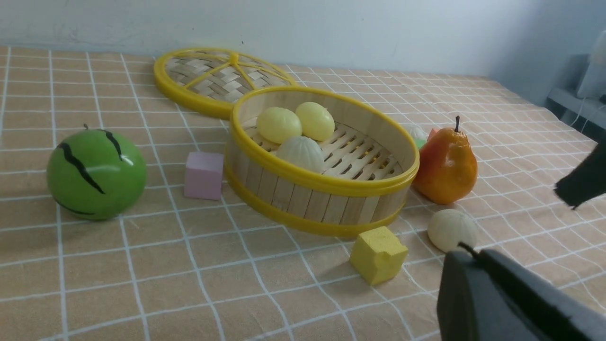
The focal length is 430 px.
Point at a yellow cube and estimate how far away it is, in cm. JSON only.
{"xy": [379, 252], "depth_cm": 38.0}
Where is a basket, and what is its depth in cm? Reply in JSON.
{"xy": [343, 201], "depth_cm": 41.4}
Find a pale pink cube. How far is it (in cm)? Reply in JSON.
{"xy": [205, 162], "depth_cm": 42.5}
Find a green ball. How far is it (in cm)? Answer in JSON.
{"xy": [95, 168], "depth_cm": 33.6}
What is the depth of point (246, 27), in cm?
74.7
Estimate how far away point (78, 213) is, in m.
0.35
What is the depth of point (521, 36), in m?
1.08
